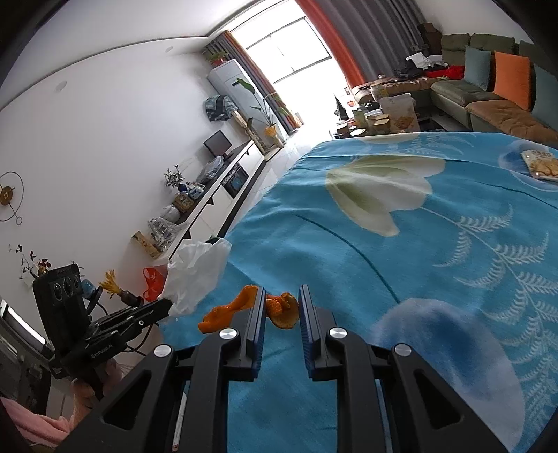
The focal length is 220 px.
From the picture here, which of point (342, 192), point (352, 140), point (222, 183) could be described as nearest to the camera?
point (342, 192)

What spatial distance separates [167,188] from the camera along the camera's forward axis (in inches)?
73.86

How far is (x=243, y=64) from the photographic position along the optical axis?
2.504m

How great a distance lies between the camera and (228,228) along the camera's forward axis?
6.827ft

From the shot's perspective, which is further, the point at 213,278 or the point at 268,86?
the point at 268,86

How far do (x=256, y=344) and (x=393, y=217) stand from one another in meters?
0.164

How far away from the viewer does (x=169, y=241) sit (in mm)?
1642

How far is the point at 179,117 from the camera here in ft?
6.775

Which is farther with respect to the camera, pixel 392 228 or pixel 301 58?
pixel 301 58

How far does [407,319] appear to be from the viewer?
11.7 cm

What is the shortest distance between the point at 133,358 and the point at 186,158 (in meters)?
2.098

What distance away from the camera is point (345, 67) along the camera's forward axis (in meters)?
2.296

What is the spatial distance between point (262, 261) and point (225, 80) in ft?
11.114

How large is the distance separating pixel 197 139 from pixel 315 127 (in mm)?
1784

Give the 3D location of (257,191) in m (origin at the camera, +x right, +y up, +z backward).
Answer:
(-0.265, 0.556, -2.338)

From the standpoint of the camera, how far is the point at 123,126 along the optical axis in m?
1.465

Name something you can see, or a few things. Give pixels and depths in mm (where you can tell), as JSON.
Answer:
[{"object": "TV cabinet", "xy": [223, 199], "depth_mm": 2070}, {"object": "tissue", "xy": [197, 275], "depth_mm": 198}, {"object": "snack packet", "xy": [539, 167]}]

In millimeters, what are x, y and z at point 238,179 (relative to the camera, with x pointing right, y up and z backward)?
(-479, 683, -2272)
